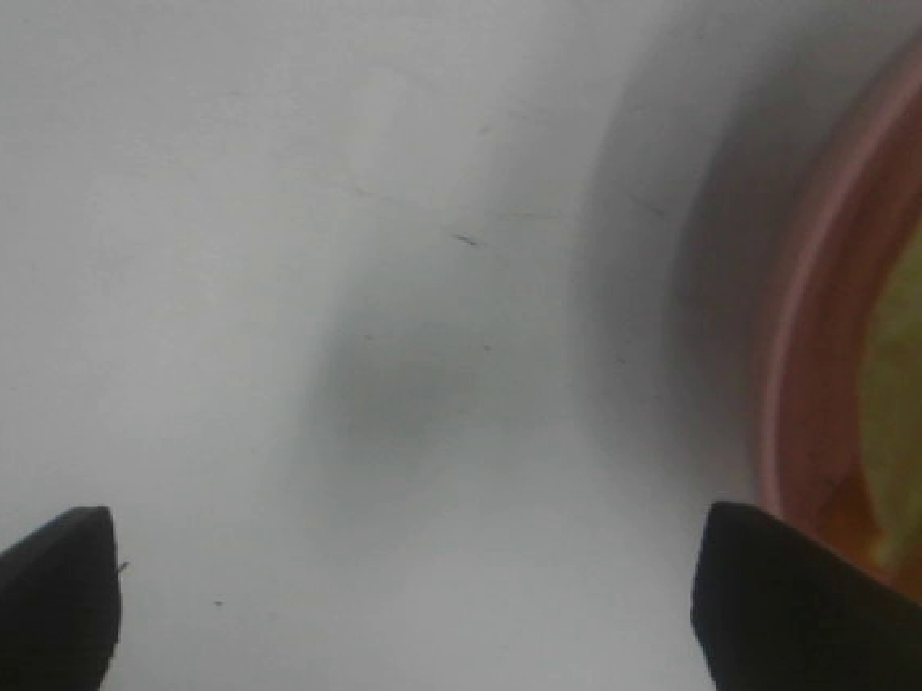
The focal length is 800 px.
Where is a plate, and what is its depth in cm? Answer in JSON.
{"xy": [793, 371], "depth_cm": 18.5}
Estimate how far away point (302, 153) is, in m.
0.190
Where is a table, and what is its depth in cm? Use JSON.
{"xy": [211, 242], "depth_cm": 19.5}
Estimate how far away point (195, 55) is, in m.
0.186
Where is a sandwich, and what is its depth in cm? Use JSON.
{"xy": [893, 377], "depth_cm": 17.6}
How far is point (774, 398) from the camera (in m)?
0.186
